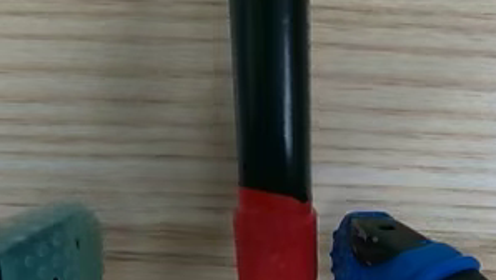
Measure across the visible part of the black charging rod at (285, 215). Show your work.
Actual span ~ 1.3 cm
Edges: (236, 217), (314, 215)
Span in the image = sqrt((314 - 236)**2 + (217 - 215)**2) = 78 px
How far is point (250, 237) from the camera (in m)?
0.108
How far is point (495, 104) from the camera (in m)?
0.128
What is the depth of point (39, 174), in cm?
13.4
